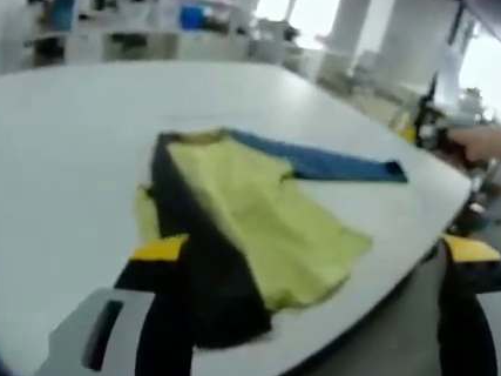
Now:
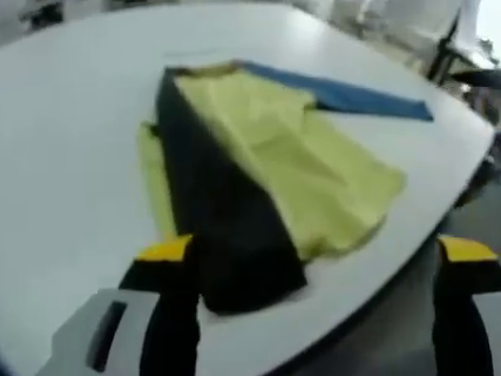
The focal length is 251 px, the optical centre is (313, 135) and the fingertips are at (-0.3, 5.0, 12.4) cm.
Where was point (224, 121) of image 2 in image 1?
[209, 189]
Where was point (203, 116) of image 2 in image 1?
[191, 183]
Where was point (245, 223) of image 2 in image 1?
[223, 275]
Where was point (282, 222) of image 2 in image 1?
[253, 278]
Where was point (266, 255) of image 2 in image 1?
[238, 301]
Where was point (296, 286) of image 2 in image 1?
[263, 329]
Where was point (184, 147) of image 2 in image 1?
[175, 210]
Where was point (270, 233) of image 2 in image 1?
[243, 285]
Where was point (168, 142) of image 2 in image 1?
[161, 205]
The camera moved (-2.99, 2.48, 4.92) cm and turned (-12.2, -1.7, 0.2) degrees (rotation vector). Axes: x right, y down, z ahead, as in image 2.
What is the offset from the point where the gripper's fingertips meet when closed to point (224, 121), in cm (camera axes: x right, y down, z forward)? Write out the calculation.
Same point in image 1: (209, 189)
Lens distortion: too large to triangulate
Depth ≈ 30.3 cm
Right of the camera ≈ -11.3 cm
Down from the camera ≈ -1.8 cm
From the fingertips = (right, down, depth) - fingertips = (-11.3, -1.8, 30.3) - (-0.3, 5.0, 12.4) = (-11.0, -6.8, 17.9) cm
Between the fingers? no
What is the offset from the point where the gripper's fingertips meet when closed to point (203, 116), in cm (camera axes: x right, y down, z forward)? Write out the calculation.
Same point in image 1: (191, 183)
Lens distortion: too large to triangulate
Depth ≈ 30.7 cm
Right of the camera ≈ -14.5 cm
Down from the camera ≈ -2.5 cm
From the fingertips = (right, down, depth) - fingertips = (-14.5, -2.5, 30.7) - (-0.3, 5.0, 12.4) = (-14.2, -7.5, 18.3) cm
Between the fingers? no
